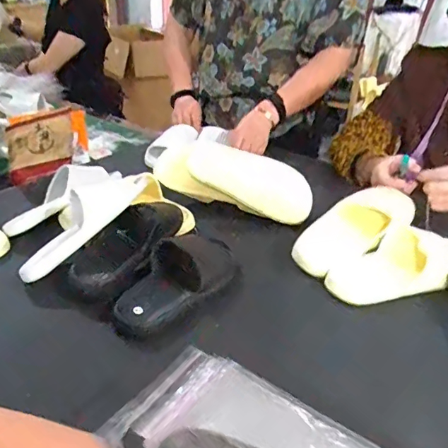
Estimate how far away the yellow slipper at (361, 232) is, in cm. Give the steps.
Edge pixels: (296, 264), (403, 193)
Physical size across the line of sight ≈ 21.9 cm
Size in pixels = √((403 - 296)² + (264 - 193)²) = 128 px
Focal length ≈ 480 px
Distance from the camera = focal length · physical size / size in pixels = 480 · 21.9 / 128 = 82.1 cm
